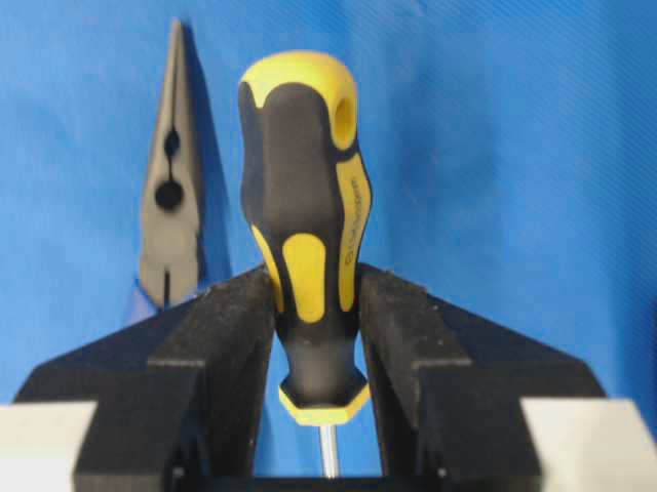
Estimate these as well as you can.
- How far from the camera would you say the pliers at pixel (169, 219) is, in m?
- Close to 0.184 meters.
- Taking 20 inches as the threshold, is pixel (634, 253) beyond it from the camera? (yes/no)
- no
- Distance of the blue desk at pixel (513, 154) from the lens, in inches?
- Looks like 7.2 inches.
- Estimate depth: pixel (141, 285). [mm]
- It's about 189 millimeters away.
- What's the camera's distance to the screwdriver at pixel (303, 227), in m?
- It's about 0.125 meters away.
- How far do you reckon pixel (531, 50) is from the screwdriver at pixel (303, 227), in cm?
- I'd say 9.4 centimeters.
